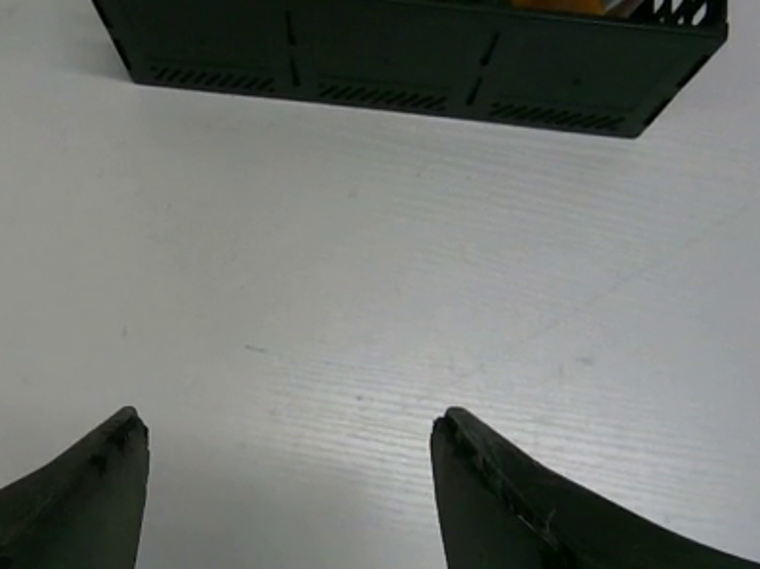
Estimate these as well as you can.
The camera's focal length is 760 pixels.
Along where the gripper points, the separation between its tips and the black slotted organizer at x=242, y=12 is 20.8 centimetres.
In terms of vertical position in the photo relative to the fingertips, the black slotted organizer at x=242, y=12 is further up.
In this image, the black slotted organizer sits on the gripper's left.
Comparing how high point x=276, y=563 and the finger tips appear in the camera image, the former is lower.
